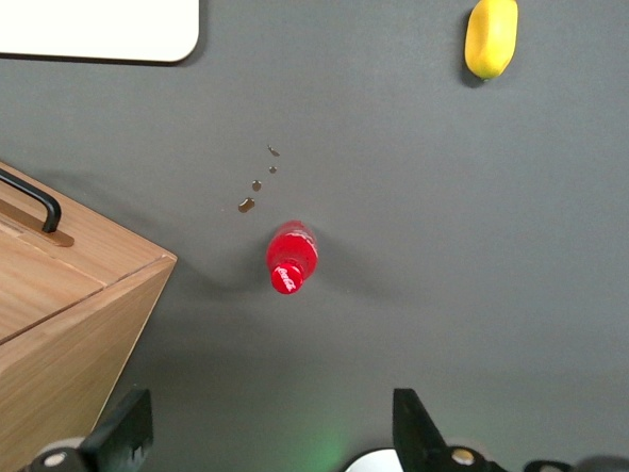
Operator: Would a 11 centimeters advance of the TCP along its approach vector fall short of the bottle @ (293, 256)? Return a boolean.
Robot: true
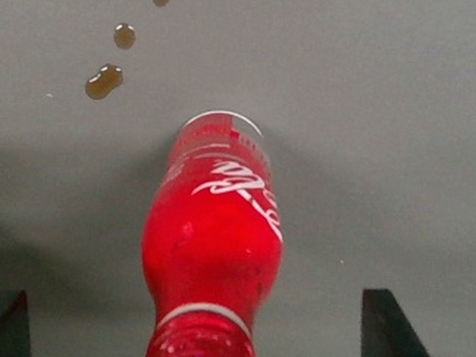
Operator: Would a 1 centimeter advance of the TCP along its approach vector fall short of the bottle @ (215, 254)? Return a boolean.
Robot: true
